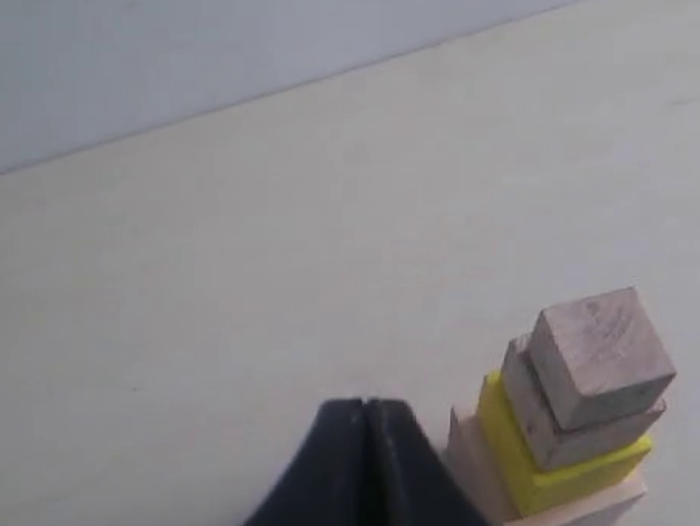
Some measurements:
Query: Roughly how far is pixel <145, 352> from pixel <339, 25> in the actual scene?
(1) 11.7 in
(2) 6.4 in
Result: (1)
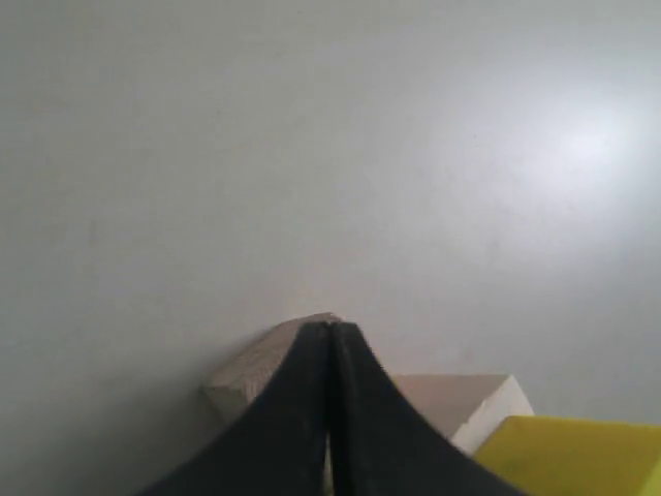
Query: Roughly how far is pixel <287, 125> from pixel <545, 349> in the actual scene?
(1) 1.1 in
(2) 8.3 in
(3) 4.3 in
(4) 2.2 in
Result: (2)
